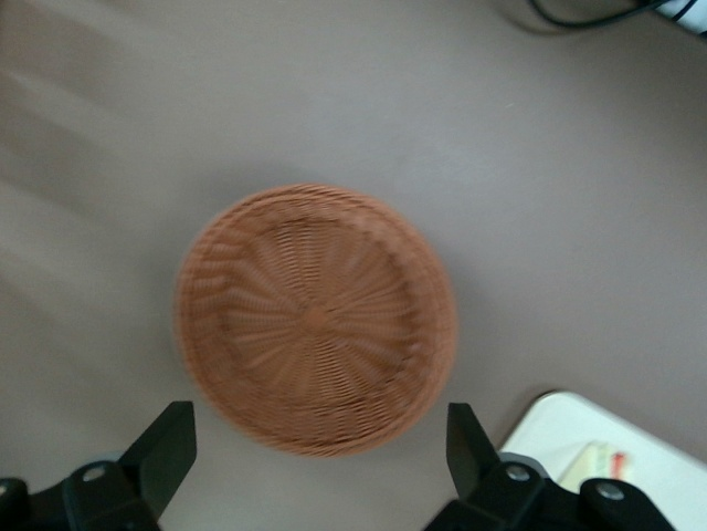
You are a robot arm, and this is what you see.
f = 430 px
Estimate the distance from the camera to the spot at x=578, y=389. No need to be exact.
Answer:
486 millimetres
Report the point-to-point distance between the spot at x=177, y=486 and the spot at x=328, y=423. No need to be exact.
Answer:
375 millimetres
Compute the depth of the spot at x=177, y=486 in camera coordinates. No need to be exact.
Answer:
130 millimetres
